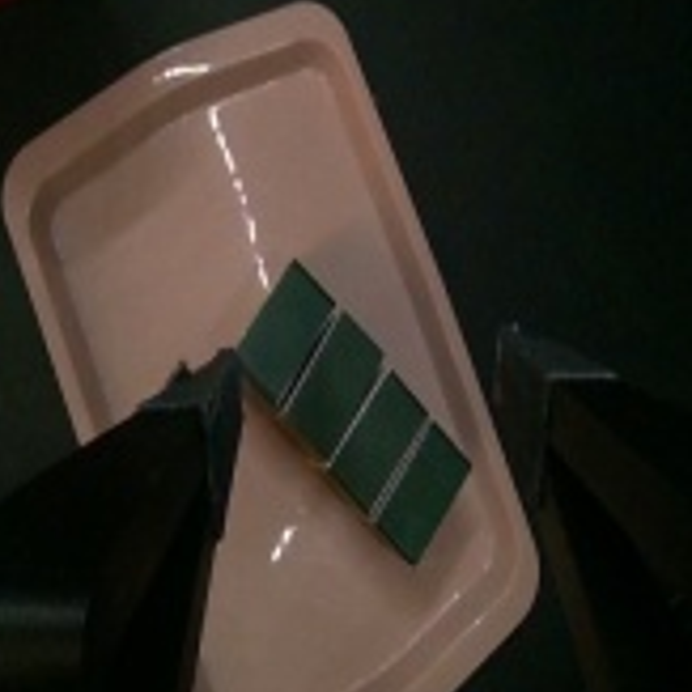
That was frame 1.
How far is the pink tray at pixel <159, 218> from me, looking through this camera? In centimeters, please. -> 26.6 centimeters
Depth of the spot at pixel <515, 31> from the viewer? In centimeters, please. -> 30.3 centimeters
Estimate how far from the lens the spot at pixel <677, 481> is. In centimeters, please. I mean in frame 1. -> 8.6 centimeters
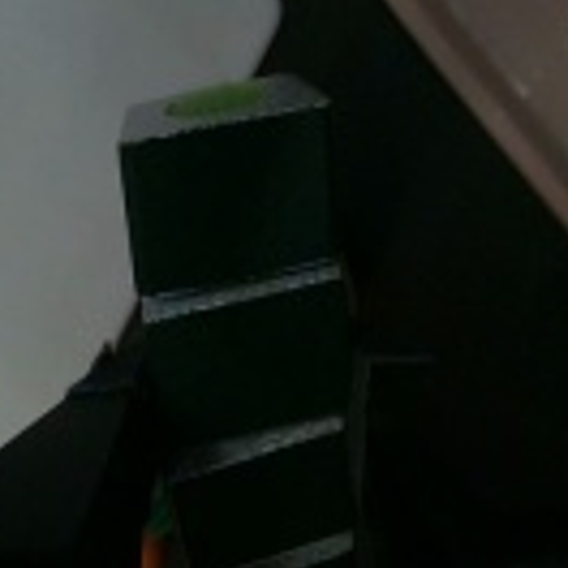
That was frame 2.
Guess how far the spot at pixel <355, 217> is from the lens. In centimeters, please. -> 26.3 centimeters
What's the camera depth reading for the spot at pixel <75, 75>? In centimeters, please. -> 26.2 centimeters
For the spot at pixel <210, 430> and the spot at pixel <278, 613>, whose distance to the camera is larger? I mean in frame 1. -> the spot at pixel <278, 613>
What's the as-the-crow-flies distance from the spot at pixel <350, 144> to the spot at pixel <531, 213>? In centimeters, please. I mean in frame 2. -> 6.7 centimeters
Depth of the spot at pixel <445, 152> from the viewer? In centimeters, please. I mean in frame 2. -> 25.2 centimeters
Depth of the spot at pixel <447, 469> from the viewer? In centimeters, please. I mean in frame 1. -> 25.7 centimeters
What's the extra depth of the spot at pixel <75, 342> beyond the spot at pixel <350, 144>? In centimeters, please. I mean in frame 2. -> 3.8 centimeters
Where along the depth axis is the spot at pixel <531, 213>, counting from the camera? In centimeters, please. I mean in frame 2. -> 25.2 centimeters
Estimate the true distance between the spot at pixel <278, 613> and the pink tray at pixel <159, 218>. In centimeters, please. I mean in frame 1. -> 12.8 centimeters
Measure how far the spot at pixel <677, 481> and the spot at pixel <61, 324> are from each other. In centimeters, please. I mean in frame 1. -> 22.4 centimeters
